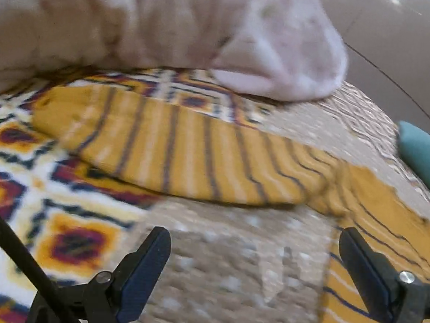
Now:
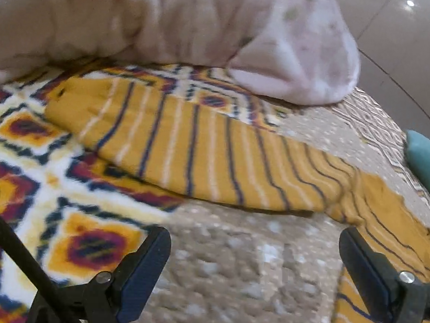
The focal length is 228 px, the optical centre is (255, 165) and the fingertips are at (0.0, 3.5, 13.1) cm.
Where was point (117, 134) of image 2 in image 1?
[98, 138]
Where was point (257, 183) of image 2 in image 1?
[235, 179]
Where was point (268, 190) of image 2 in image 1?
[246, 185]
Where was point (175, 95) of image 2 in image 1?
[155, 98]
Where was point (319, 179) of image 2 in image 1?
[300, 172]
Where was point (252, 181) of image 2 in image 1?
[230, 177]
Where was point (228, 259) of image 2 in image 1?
[204, 253]
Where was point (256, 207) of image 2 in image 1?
[233, 201]
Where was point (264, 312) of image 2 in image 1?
[242, 306]
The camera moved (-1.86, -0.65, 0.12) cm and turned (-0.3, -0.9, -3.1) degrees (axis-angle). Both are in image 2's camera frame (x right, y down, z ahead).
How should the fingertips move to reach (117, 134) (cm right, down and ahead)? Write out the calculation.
Match in image 1: (98, 138)
Lens distortion: too large to triangulate
Depth ≈ 17.6 cm
Right of the camera ≈ -12.3 cm
Down from the camera ≈ -2.8 cm
Offset = (right, down, depth) - fingertips = (-12.3, -2.8, 17.6) - (0.0, 3.5, 13.1) = (-12.3, -6.3, 4.5) cm
Between the fingers? no
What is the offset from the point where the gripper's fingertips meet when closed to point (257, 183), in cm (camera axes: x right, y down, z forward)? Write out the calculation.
Match in image 1: (235, 179)
Lens distortion: small
With the camera's turn undone = (235, 179) rotated by (0.3, 0.9, 3.1) degrees = (238, 177)
Disparity in x = 238 - 257 = -19 px
Pixels from centre = 238 - 255 = -17 px
Depth = (focal length × move right - pixels from centre × move ahead) / disparity = (228 × (-1.86) - (-17) × 0.12) / (-19) = (-424.08 - (-2.04)) / (-19) = -422.04 / (-19) = 22.2 cm
Right of the camera = (x - centre x) × depth / focal length = (257 - 255) × 22.2 / 228 = 0.2 cm
Down from the camera = (y - centre y) × depth / focal length = (183 - 165) × 22.2 / 228 = 1.8 cm
Offset = (right, down, depth) - fingertips = (0.2, 1.8, 22.2) - (0.0, 3.5, 13.1) = (0.2, -1.7, 9.1) cm
Between the fingers? no
